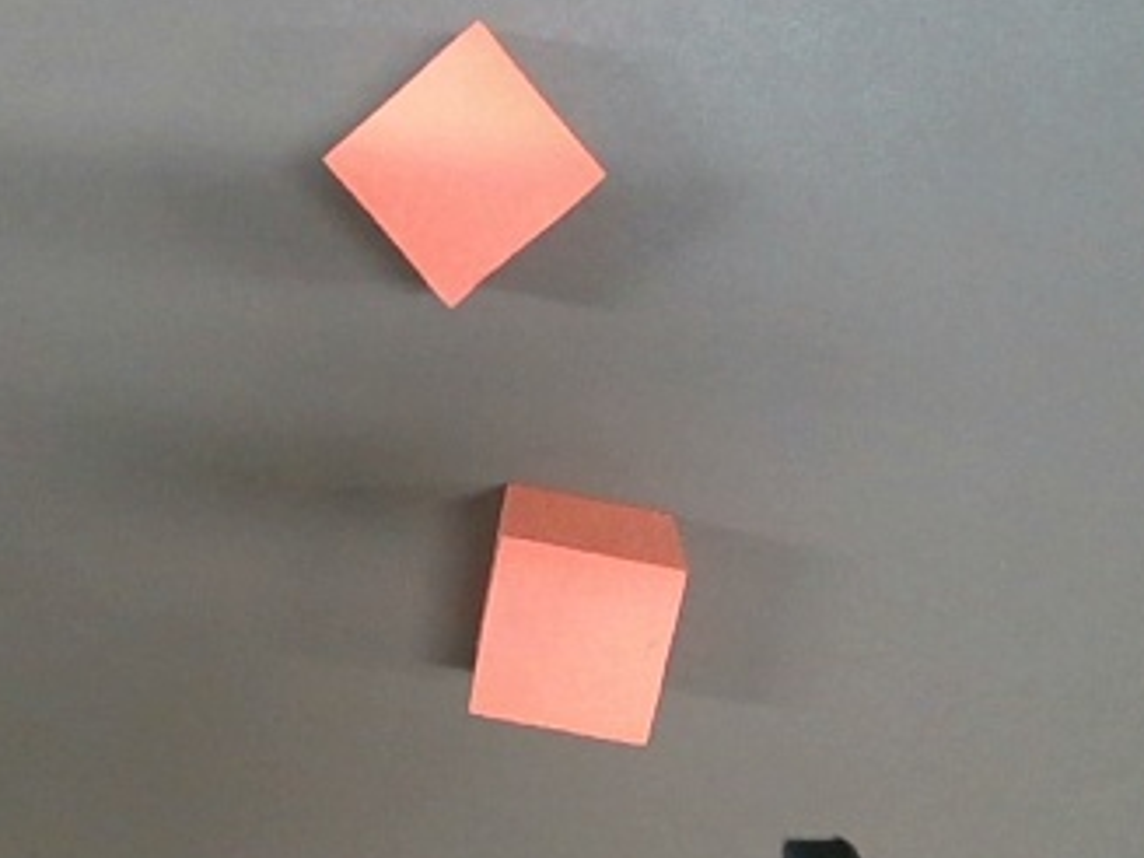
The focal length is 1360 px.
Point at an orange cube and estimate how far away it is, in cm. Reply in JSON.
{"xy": [589, 576], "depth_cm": 42.3}
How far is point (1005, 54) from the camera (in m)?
0.439
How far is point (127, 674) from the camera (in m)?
0.505
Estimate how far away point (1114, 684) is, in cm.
48.3
